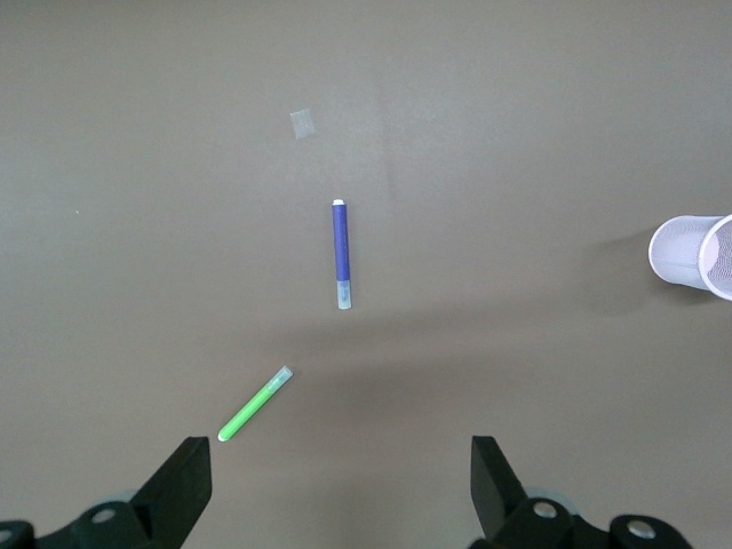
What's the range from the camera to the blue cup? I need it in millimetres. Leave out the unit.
can't see any blue cup

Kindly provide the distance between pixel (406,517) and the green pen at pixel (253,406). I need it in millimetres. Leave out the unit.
256

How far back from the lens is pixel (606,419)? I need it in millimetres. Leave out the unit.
561

